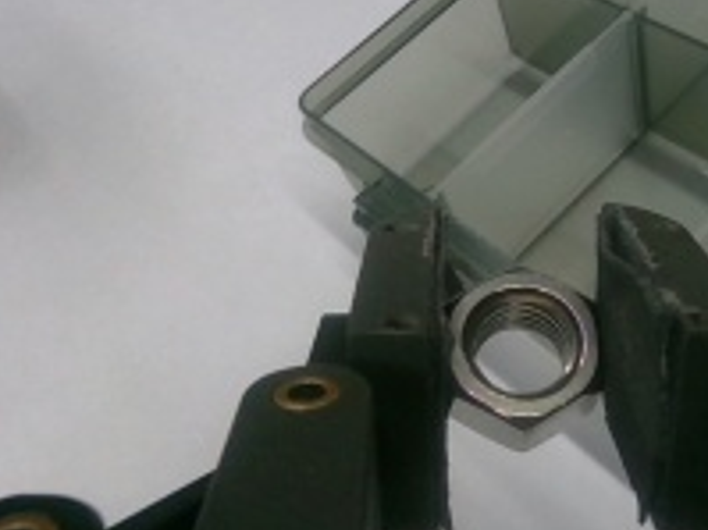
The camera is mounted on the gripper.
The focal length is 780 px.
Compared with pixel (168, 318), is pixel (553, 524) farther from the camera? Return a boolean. false
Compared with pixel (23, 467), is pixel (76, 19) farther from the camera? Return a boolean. true
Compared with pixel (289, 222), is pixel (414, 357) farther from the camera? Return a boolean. false
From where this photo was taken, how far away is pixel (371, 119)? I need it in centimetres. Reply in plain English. In this image, the depth of pixel (371, 119) is roughly 20.1 centimetres.
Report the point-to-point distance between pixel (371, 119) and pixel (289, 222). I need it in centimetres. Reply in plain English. Pixel (371, 119) and pixel (289, 222) sit about 4.4 centimetres from each other.
